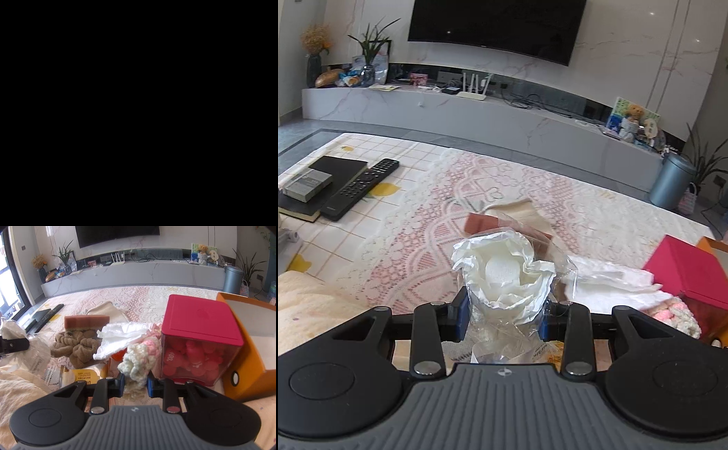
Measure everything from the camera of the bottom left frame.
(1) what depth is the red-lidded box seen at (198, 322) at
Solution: 6.3 inches
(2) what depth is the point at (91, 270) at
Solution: 61.5 inches
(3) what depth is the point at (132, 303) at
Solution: 17.3 inches
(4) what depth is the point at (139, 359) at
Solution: 4.6 inches
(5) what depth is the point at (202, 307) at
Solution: 7.3 inches
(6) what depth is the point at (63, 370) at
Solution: 8.8 inches
